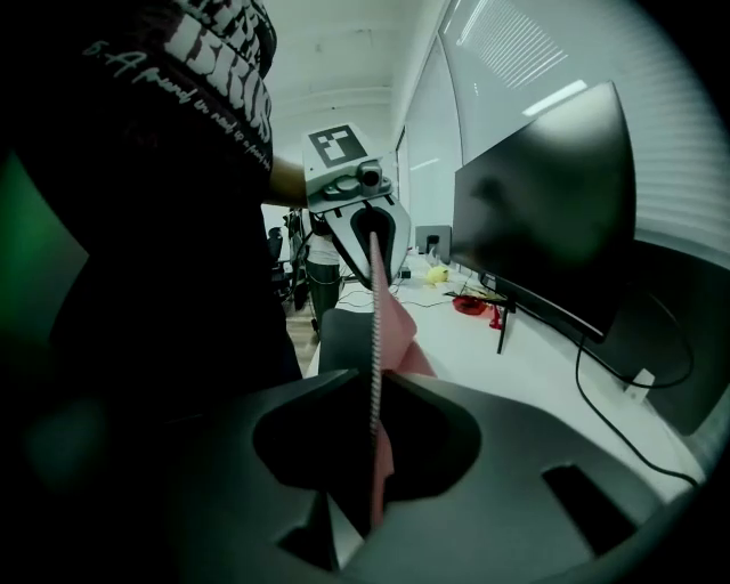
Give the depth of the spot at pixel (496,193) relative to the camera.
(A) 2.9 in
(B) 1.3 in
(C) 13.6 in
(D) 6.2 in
(C)
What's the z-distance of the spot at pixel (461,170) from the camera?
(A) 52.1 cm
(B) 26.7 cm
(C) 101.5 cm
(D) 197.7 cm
(A)
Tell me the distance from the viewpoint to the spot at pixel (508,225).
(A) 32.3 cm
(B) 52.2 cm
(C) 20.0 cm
(A)
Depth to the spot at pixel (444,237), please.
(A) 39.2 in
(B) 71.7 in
(A)
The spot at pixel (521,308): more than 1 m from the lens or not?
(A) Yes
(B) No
(B)
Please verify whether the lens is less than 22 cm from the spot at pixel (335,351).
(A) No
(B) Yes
(A)
